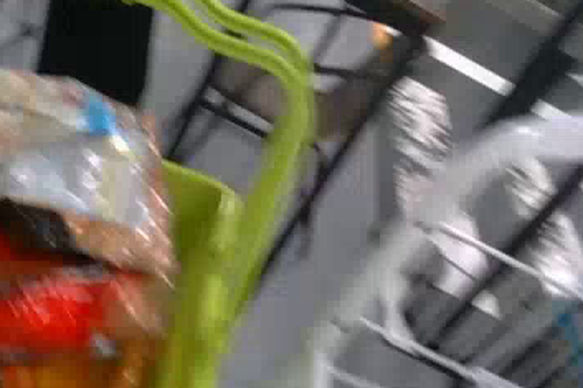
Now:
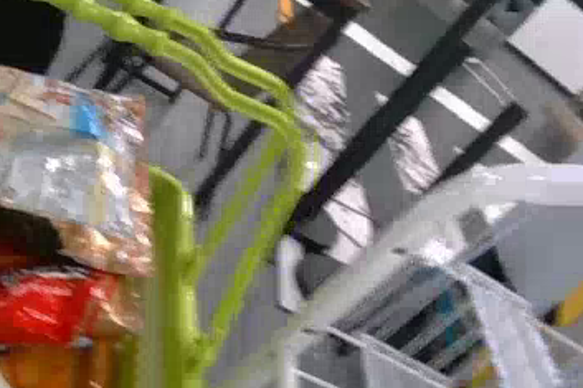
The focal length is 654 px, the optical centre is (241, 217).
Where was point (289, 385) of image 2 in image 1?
[317, 383]
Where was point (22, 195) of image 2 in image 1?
[32, 192]
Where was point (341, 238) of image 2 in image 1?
[450, 270]
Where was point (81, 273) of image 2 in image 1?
[102, 276]
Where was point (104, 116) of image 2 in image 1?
[118, 117]
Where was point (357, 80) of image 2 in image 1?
[460, 109]
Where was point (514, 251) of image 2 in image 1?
out of view
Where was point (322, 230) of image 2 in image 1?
[429, 262]
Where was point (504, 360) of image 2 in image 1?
out of view
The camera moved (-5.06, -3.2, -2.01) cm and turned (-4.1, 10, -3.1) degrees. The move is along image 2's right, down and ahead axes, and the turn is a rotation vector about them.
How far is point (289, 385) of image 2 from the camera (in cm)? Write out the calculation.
Same point in image 1: (317, 383)
Lens distortion: small
With the camera's turn undone = (317, 383) rotated by (4.1, -10, 3.1) degrees = (195, 334)
Disparity in x = 195 - 289 = -94 px
Pixels from centre = 195 - 241 = -46 px
Depth = (focal length · move right - pixels from centre · move ahead) / disparity = (654 · (-5.06) - (-46) · (-2.01)) / (-94) = (-3309.24 - 92.46) / (-94) = -3401.7 / (-94) = 36.2 cm
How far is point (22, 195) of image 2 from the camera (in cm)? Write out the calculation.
Same point in image 1: (32, 192)
Lens distortion: small
With the camera's turn undone = (32, 192) rotated by (4.1, -10, 3.1) degrees = (-101, 126)
Disparity in x = -101 - 22 = -123 px
Pixels from centre = -101 - 241 = -342 px
Depth = (focal length · move right - pixels from centre · move ahead) / disparity = (654 · (-5.06) - (-342) · (-2.01)) / (-123) = (-3309.24 - 687.42) / (-123) = -3996.66 / (-123) = 32.5 cm
